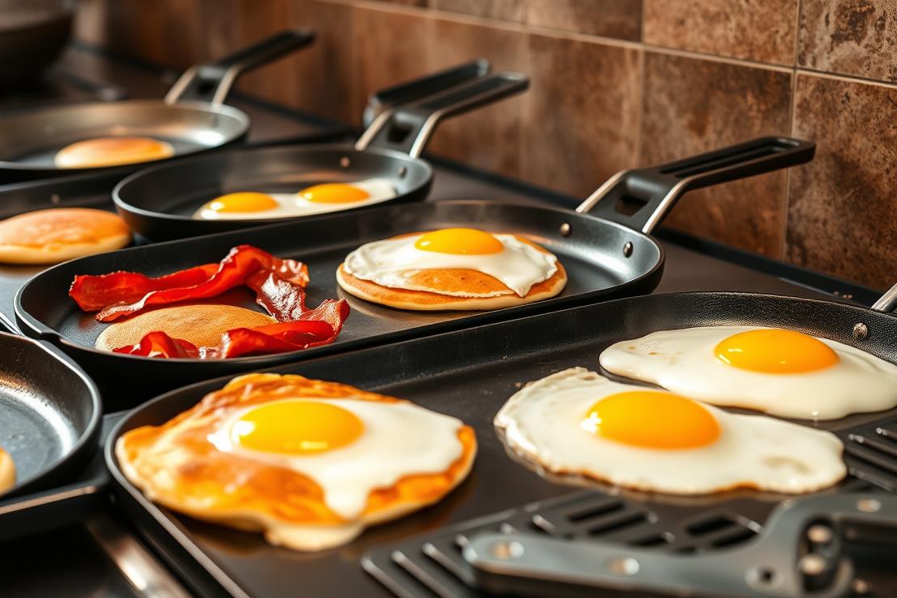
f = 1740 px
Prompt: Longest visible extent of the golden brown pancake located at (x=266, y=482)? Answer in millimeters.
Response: 127 millimeters end to end.

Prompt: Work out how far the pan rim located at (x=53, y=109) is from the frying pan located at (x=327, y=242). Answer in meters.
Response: Close to 0.376 meters.

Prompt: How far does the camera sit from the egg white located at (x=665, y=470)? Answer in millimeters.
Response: Somewhere near 653 millimeters.

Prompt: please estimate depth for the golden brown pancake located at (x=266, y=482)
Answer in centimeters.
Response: Looks like 64.0 centimeters.

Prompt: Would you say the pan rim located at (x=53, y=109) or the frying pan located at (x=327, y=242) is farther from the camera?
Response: The pan rim sits farther back.

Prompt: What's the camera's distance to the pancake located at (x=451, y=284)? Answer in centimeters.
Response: Estimated at 84.8 centimeters.

